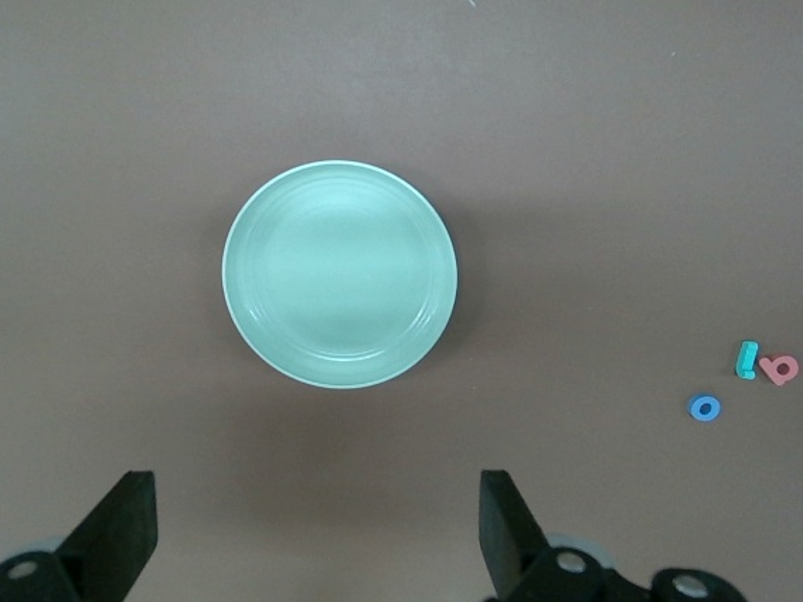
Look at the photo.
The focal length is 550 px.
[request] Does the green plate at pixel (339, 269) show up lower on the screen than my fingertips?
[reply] No.
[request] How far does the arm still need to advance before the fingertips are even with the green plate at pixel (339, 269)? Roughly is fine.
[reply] About 13 inches.
